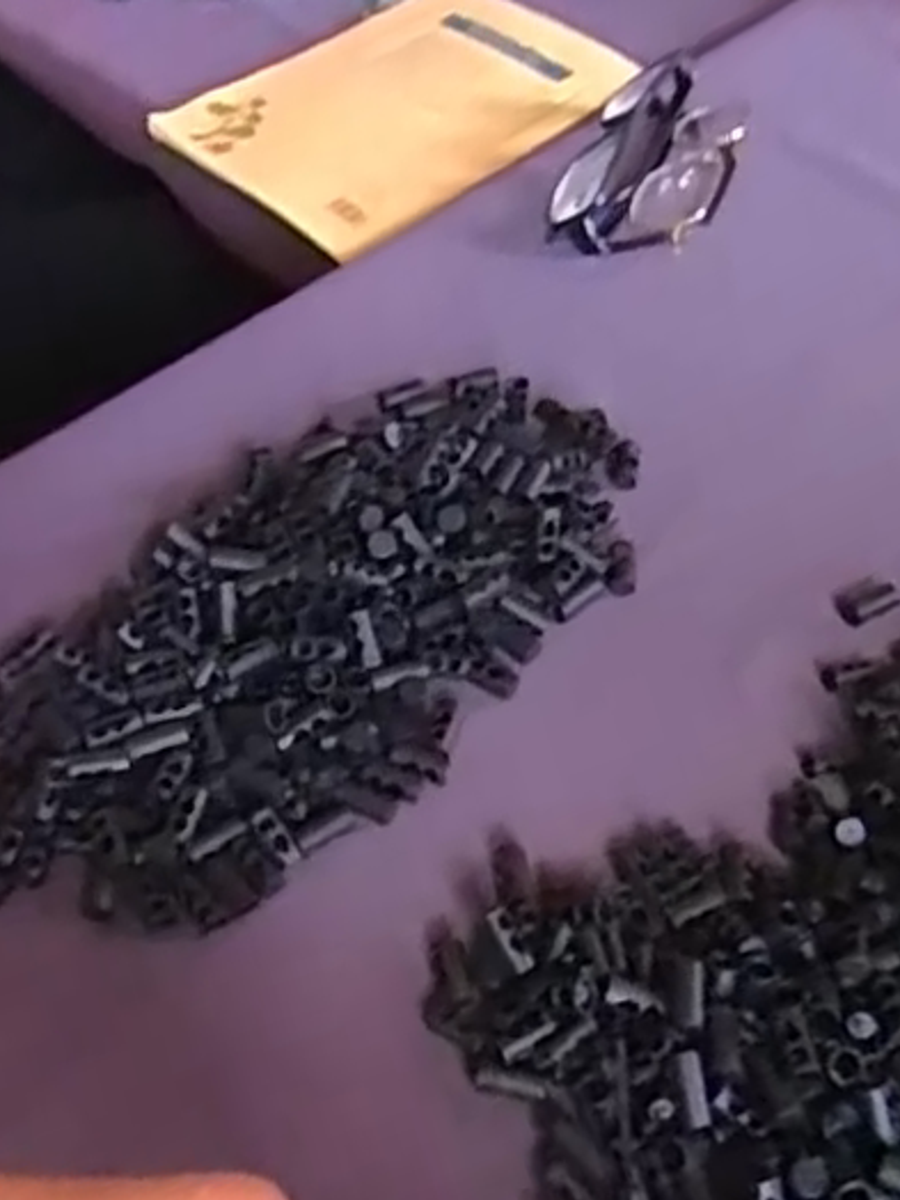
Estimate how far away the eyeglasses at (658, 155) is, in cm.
57.9
